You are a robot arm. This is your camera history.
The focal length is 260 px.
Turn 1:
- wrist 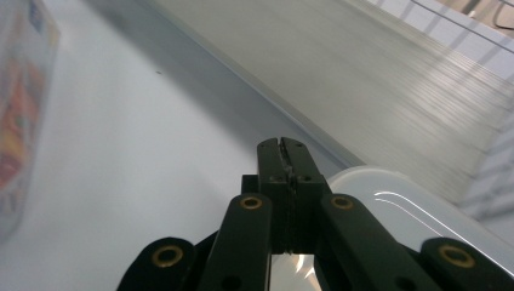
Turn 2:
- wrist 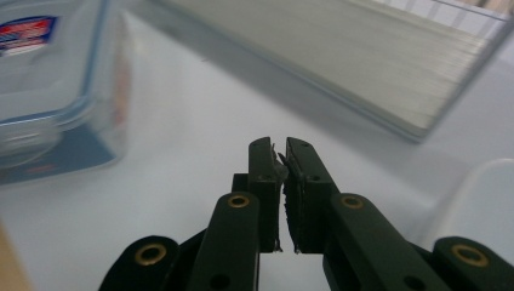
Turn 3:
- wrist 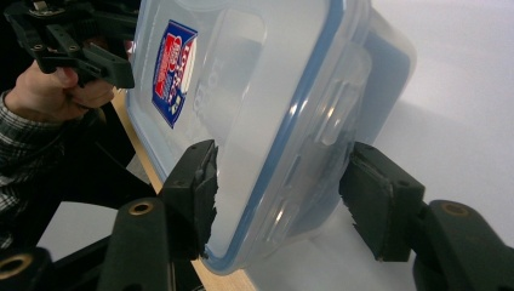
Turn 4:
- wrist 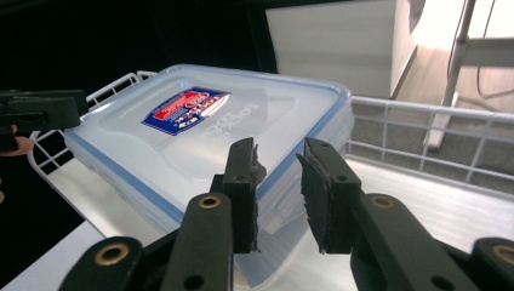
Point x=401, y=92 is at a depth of 167.1 centimeters.
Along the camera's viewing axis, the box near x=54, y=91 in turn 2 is 16.7 centimeters out.
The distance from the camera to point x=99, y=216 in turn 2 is 19.0 centimeters.
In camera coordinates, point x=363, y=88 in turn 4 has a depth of 161.1 centimeters.
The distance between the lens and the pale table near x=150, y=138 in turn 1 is 17.9 centimeters.
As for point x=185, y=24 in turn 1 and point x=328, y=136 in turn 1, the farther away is point x=185, y=24 in turn 1.
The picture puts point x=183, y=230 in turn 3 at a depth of 7.1 centimeters.
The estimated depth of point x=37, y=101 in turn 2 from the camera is 16.3 centimeters.
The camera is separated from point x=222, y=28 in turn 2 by 30.0 centimeters.
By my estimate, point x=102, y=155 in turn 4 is 18.2 centimeters from the camera.
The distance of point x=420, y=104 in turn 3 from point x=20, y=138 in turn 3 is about 38.8 centimeters.
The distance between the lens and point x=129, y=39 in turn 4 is 112.8 centimeters.
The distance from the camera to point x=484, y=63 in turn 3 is 13.3 centimeters.
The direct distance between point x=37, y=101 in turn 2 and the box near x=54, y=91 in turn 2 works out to 1.1 centimeters.
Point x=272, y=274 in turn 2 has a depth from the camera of 16.3 centimeters.
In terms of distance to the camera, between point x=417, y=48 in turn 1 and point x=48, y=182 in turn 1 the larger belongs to point x=417, y=48 in turn 1.
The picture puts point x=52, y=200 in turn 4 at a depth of 110.6 centimeters.
